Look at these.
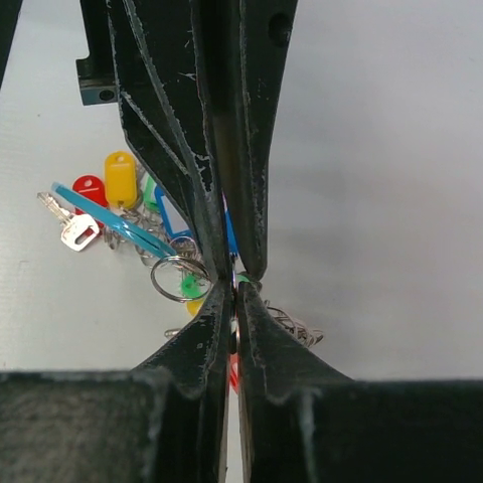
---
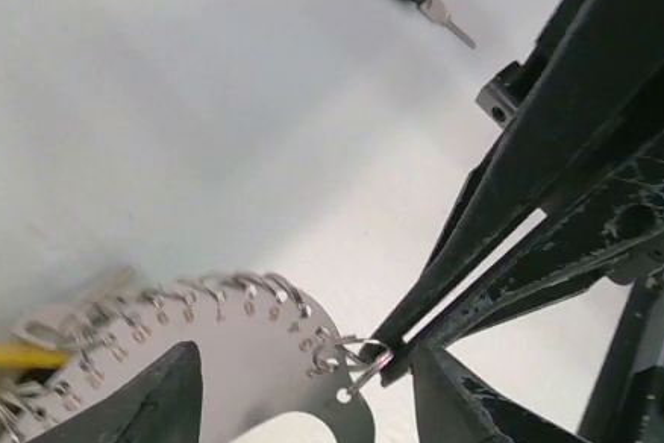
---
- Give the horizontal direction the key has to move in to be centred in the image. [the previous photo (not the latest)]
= right
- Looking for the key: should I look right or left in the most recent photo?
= right
